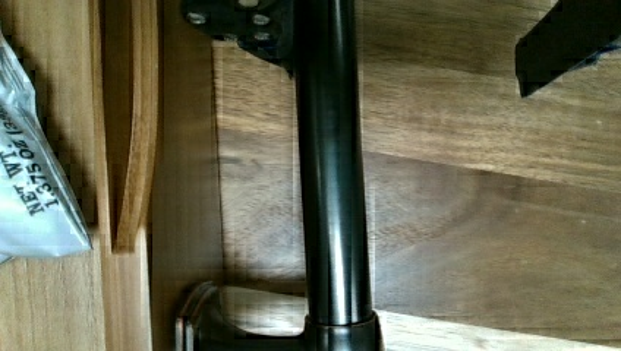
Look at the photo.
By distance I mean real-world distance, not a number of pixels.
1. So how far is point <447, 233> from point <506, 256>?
~3.0 cm
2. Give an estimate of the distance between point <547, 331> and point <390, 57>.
~14.8 cm
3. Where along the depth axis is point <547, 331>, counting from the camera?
~21.3 cm
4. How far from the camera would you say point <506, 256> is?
~21.4 cm
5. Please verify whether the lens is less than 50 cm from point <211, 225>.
yes
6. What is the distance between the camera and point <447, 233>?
~21.3 cm
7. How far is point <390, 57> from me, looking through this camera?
~21.4 cm
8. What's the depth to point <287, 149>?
~21.3 cm
